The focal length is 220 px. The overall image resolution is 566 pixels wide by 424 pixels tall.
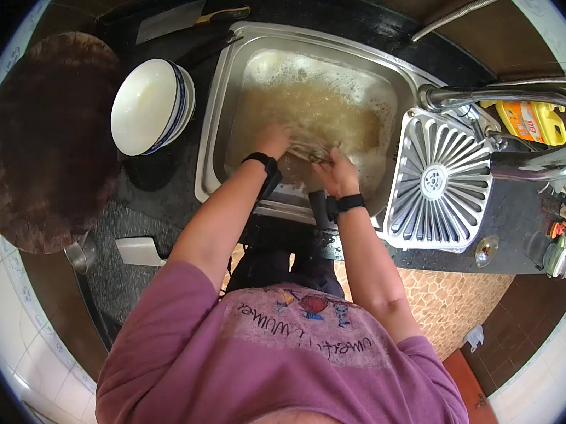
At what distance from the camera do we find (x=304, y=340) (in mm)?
180

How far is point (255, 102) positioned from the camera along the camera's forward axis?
0.483 m

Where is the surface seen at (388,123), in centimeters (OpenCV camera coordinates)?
(26.6, -23.0, 47.9)

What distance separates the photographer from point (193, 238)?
26.4 cm

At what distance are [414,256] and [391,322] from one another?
0.314 metres

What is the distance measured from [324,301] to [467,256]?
550 millimetres

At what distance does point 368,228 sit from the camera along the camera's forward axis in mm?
351

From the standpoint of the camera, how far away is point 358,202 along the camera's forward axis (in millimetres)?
373

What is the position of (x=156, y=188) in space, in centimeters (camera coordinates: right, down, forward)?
(-30.6, -5.7, 46.2)

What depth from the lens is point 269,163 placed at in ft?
1.293

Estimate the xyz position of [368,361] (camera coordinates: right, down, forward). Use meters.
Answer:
(0.084, 0.151, 0.169)

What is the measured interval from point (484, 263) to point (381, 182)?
1.497 feet

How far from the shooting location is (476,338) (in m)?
1.374

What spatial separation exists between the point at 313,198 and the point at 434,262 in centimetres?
42.5

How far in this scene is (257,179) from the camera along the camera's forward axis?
379mm

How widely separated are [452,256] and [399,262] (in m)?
0.195

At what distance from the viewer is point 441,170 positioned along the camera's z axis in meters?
0.466

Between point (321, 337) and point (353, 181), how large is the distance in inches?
11.21
